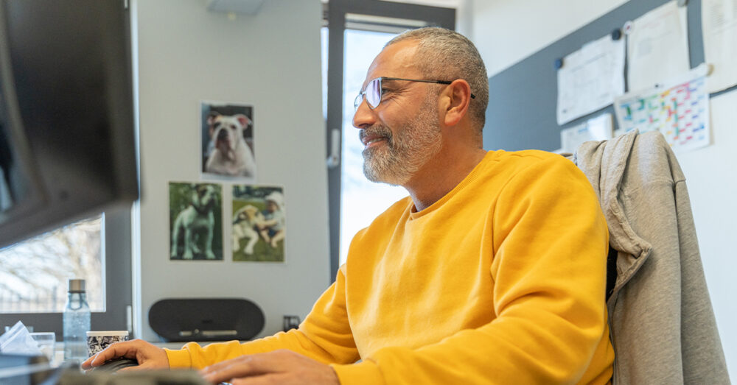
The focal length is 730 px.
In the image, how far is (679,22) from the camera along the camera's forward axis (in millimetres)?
2445

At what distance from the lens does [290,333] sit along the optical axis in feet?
5.28

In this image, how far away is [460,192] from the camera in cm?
137

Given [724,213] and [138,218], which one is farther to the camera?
[138,218]

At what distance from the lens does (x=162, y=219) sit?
9.25 ft

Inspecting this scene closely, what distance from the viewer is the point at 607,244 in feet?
4.00

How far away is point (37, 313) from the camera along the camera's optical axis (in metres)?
2.80

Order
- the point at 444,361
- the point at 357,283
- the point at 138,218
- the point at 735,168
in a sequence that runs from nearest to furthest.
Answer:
1. the point at 444,361
2. the point at 357,283
3. the point at 735,168
4. the point at 138,218

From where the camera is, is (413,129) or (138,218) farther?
(138,218)

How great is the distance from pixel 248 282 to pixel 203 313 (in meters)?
0.24

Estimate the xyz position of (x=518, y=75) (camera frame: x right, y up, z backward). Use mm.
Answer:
(677, 529, -3299)

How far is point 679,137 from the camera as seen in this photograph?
2418mm

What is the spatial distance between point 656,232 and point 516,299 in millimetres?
296

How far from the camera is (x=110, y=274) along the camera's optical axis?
9.60ft

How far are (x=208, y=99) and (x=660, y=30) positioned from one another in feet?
5.63

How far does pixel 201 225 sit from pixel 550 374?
2088mm

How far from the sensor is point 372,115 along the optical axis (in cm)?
158

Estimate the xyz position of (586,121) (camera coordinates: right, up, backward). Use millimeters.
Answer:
(846, 278, -2840)

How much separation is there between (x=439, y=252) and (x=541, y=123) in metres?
1.94

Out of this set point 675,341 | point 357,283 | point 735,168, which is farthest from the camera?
point 735,168

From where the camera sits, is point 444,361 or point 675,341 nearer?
point 444,361

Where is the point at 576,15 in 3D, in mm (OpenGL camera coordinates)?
(840, 713, -2949)

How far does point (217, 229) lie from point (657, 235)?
6.56 ft
